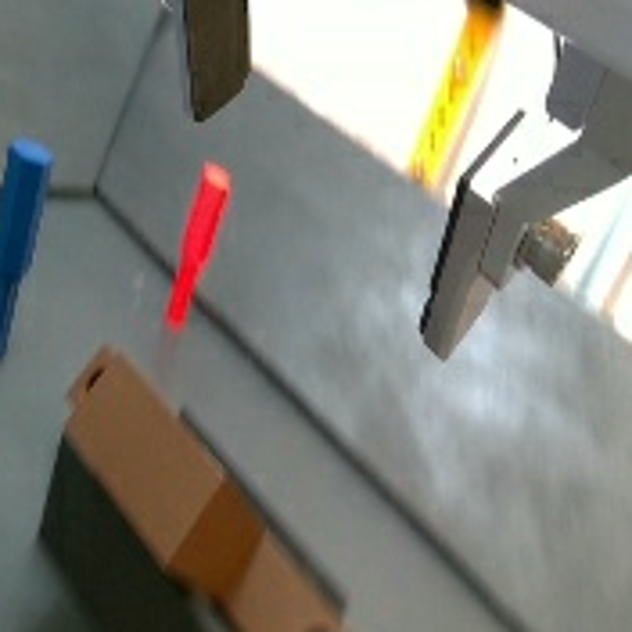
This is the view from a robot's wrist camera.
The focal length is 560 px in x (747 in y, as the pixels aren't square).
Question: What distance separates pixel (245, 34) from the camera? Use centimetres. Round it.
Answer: 15cm

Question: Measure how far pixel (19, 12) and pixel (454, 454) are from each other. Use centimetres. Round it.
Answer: 47cm

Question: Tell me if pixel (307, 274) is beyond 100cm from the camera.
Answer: no

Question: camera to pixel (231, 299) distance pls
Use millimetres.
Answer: 497mm

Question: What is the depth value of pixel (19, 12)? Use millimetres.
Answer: 493mm

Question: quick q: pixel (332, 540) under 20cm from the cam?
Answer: no

